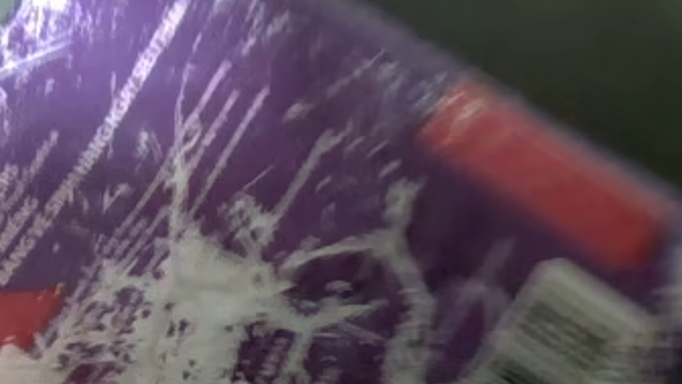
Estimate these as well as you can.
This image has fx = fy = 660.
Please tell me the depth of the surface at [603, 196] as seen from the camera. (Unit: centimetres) About 9.7 centimetres.
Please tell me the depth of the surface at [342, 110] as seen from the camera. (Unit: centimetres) About 10.2 centimetres.
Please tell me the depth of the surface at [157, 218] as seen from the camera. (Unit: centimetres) About 10.3 centimetres.
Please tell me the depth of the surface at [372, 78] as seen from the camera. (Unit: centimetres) About 10.3 centimetres.
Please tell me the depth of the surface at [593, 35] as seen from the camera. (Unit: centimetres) About 14.8 centimetres.
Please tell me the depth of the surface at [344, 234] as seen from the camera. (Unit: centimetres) About 9.9 centimetres.
